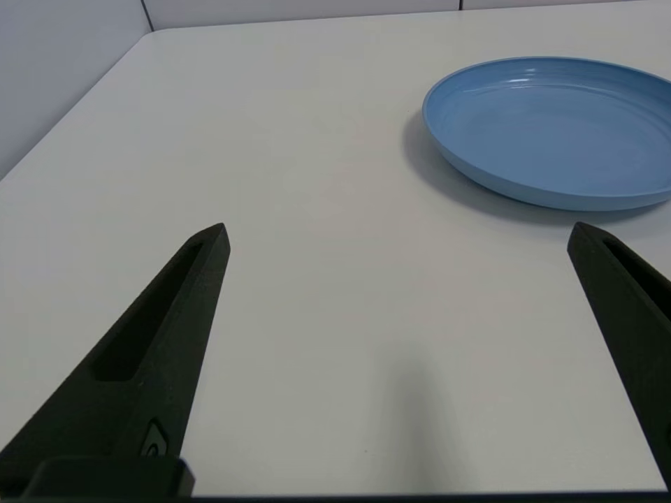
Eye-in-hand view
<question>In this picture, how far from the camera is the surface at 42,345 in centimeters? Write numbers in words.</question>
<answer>Twenty-four centimetres</answer>
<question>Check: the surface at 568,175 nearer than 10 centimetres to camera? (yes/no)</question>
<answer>No</answer>
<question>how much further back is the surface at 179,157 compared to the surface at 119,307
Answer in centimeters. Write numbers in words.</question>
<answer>Eleven centimetres</answer>
